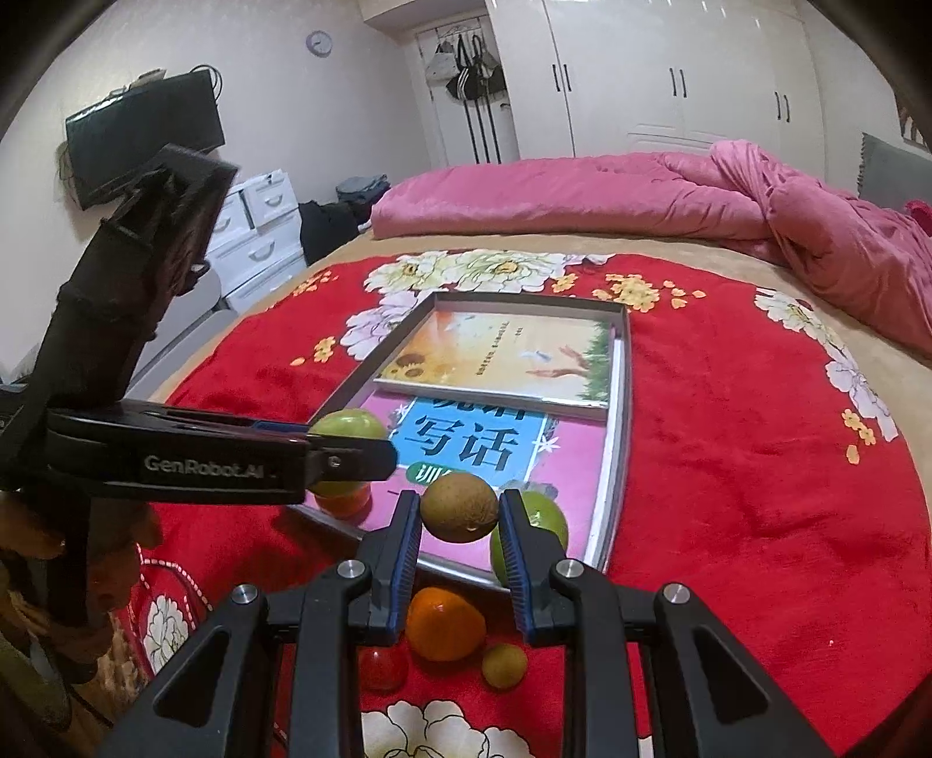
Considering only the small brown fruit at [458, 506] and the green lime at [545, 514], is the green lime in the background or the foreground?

The background.

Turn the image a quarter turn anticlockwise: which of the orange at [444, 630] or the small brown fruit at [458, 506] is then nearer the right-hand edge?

The orange.

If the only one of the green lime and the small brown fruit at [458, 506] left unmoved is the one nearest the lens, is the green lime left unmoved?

No.

